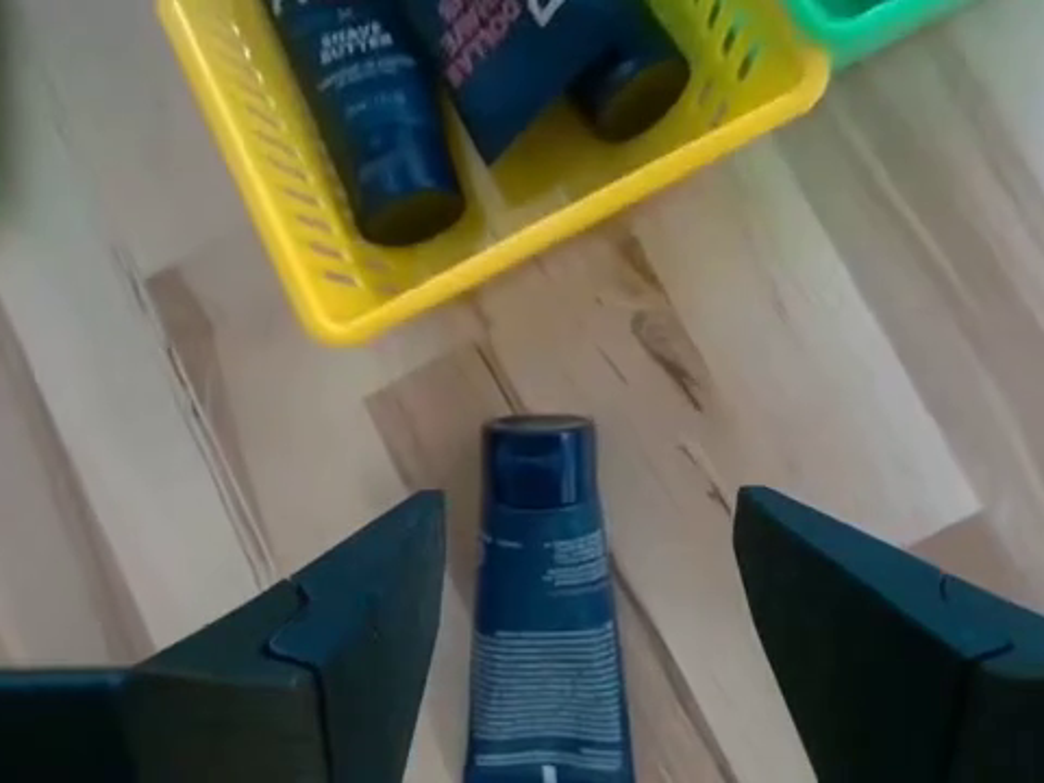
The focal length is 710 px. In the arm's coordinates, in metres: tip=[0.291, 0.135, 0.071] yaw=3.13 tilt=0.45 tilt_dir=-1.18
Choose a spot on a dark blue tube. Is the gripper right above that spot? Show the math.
Dark blue tube: pixel (549, 705)
Spot straight below the gripper: (632, 476)
Error right in the image ~ -0.020 m
Error up in the image ~ -0.057 m
Image right, in the arm's axes = (cos(yaw), sin(yaw)) = (cos(3.13), sin(3.13)) = (-1.000, 0.012)
Image up, in the arm's axes = (-sin(yaw), cos(yaw)) = (-0.012, -1.000)
Move = error right * image right + error up * image up = -0.020 * (-1.000, 0.012) + (-0.057) * (-0.012, -1.000) = (0.021, 0.057) m
Goal = tip + move = (0.291, 0.135) + (0.021, 0.057) = (0.312, 0.192) m
Length of the move = sqrt(0.021**2 + 0.057**2) = 0.061 m
Lined up (within 0.02 m)? 0.061 >= 0.02, so no
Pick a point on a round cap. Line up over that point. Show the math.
Round cap: pixel (538, 446)
Spot straight below the gripper: (632, 476)
Error right in the image ~ -0.020 m
Error up in the image ~ 0.009 m
Image right, in the arm's axes = (cos(yaw), sin(yaw)) = (cos(3.13), sin(3.13)) = (-1.000, 0.012)
Image up, in the arm's axes = (-sin(yaw), cos(yaw)) = (-0.012, -1.000)
Move = error right * image right + error up * image up = -0.020 * (-1.000, 0.012) + 0.009 * (-0.012, -1.000) = (0.020, -0.009) m
Goal = tip + move = (0.291, 0.135) + (0.020, -0.009) = (0.311, 0.126) m
Length of the move = sqrt(0.020**2 + (-0.009)**2) = 0.022 m
Lined up already (within 0.02 m)? 0.022 >= 0.02, so no
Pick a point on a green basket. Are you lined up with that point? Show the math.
Green basket: pixel (858, 35)
Spot straight below the gripper: (632, 476)
Error right in the image ~ 0.046 m
Error up in the image ~ 0.087 m
Image right, in the arm's axes = (cos(yaw), sin(yaw)) = (cos(3.13), sin(3.13)) = (-1.000, 0.012)
Image up, in the arm's axes = (-sin(yaw), cos(yaw)) = (-0.012, -1.000)
Move = error right * image right + error up * image up = 0.046 * (-1.000, 0.012) + 0.087 * (-0.012, -1.000) = (-0.047, -0.086) m
Goal = tip + move = (0.291, 0.135) + (-0.047, -0.086) = (0.244, 0.049) m
Length of the move = sqrt((-0.047)**2 + (-0.086)**2) = 0.098 m
Lined up (within 0.02 m)? 0.098 >= 0.02, so no
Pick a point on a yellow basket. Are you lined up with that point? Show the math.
Yellow basket: pixel (568, 177)
Spot straight below the gripper: (632, 476)
Error right in the image ~ -0.016 m
Error up in the image ~ 0.080 m
Image right, in the arm's axes = (cos(yaw), sin(yaw)) = (cos(3.13), sin(3.13)) = (-1.000, 0.012)
Image up, in the arm's axes = (-sin(yaw), cos(yaw)) = (-0.012, -1.000)
Move = error right * image right + error up * image up = -0.016 * (-1.000, 0.012) + 0.080 * (-0.012, -1.000) = (0.015, -0.080) m
Goal = tip + move = (0.291, 0.135) + (0.015, -0.080) = (0.306, 0.055) m
Length of the move = sqrt(0.015**2 + (-0.080)**2) = 0.081 m
Lined up (within 0.02 m)? 0.081 >= 0.02, so no
